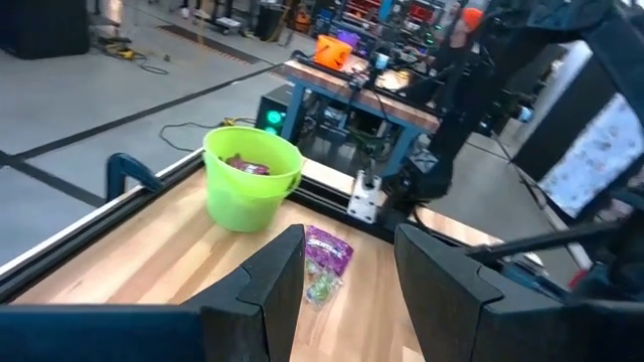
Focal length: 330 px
Estimate how far the point at (498, 220) lies from the point at (208, 143) in the physical scene. Use meters.
Answer: 3.05
how far away is the point at (145, 47) from the camera in this shot
Use meters.
Answer: 3.81
Please tell me the depth of the point at (217, 175) as seen from the camera. Use meters.
Answer: 0.44
Need the farther of the point at (297, 242) and the point at (208, 143) from the camera.
Answer: point at (208, 143)
What's the camera's distance to the point at (498, 220), in meters?
Answer: 2.94
how far the point at (297, 242) from the point at (590, 89)
Use meters.
Answer: 4.43
Need depth of the point at (590, 89) from the camera. Use meters.
Answer: 3.38
